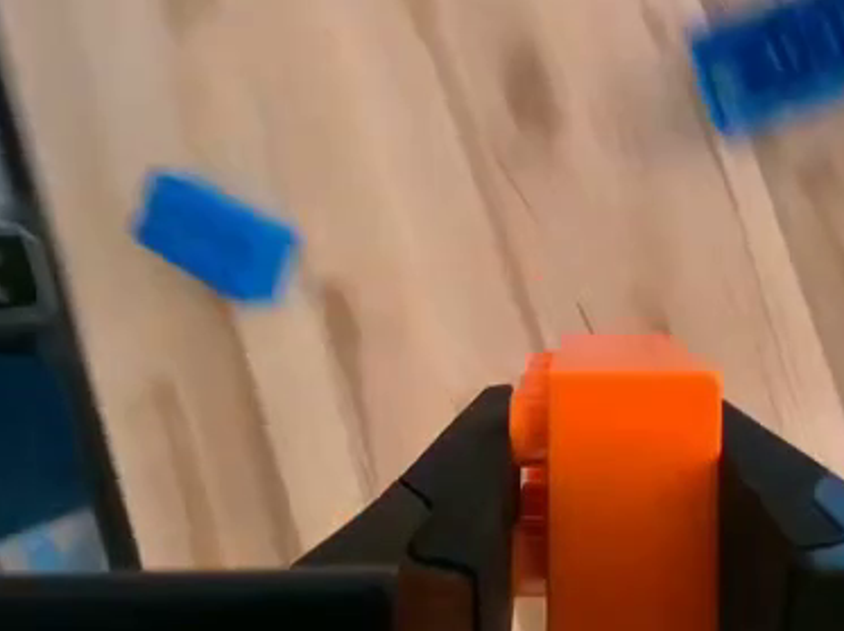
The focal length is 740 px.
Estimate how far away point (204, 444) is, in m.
0.323
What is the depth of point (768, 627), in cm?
6.6
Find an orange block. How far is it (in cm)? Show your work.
Location: (625, 482)
Edges: (523, 496), (718, 496)
Size in the image = 718 − 523 = 195 px
Physical size ≈ 2.2 cm
Distance = focal length × physical size ÷ size in the image = 740 × 2.2 ÷ 195 = 8.3 cm
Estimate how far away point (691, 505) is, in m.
0.080
